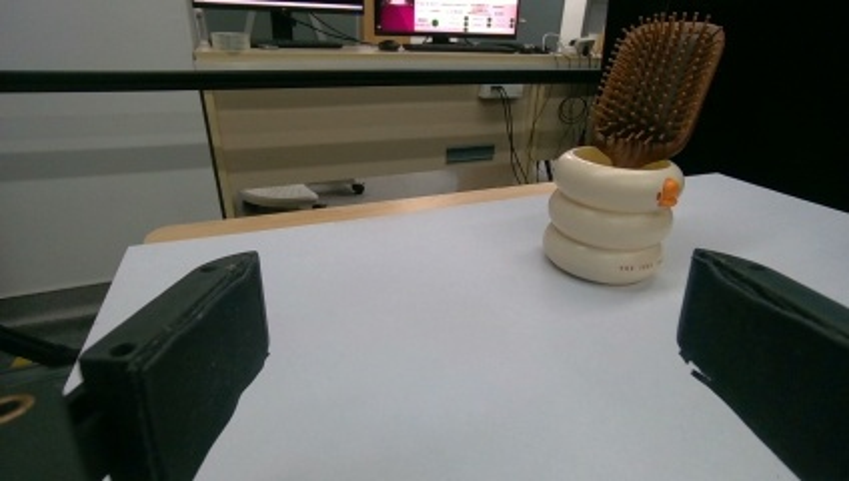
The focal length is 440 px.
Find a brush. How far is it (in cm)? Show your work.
Location: (667, 53)
Opposite edges: (607, 70), (701, 106)
Apparent size = √((701 - 607)² + (106 - 70)²) = 101 px
True size ≈ 8.0 cm
Depth = focal length · true size / apparent size = 440 · 8.0 / 101 = 34.9 cm
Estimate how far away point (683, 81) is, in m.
0.345
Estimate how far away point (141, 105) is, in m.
1.179
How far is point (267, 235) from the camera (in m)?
0.434
